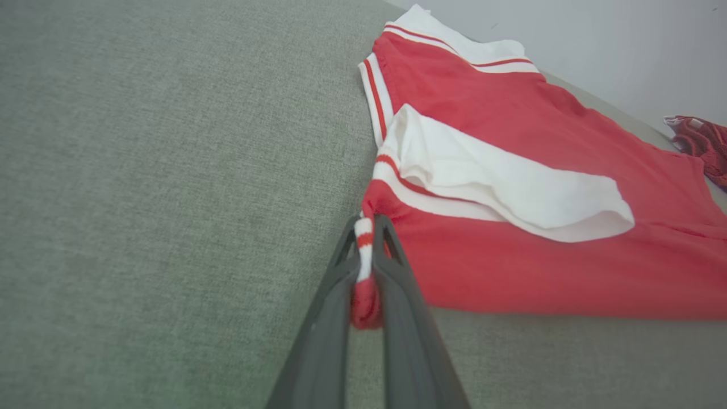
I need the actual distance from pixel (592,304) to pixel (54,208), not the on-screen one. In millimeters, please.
Looks like 265 millimeters.

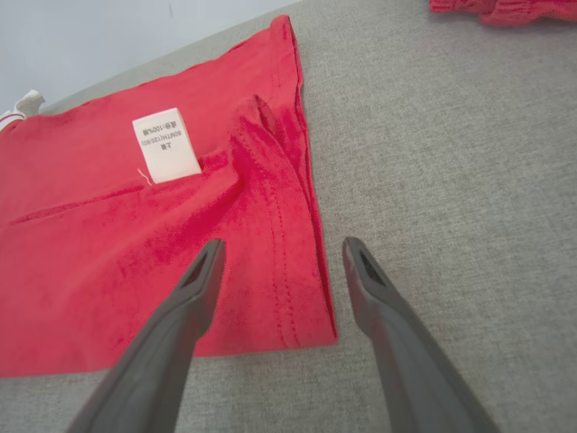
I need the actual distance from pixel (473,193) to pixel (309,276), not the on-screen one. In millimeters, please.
Looks like 75 millimeters.

